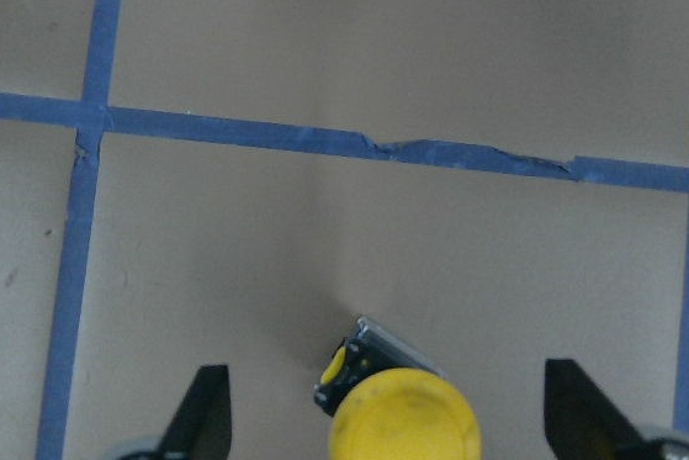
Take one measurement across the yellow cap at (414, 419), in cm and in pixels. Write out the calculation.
True size ≈ 3.5 cm
Edge pixels: (334, 419), (475, 419)
Size in the image = 475 - 334 = 141 px
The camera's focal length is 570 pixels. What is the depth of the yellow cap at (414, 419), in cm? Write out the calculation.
Depth = focal length × true size / size in the image = 570 × 3.5 / 141 = 14.1 cm
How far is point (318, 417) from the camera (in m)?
0.215
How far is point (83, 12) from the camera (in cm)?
21.9
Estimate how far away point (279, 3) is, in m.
0.221
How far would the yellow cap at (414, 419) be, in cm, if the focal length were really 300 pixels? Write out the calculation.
Depth = focal length × true size / size in the image = 300 × 3.5 / 141 = 7.4 cm
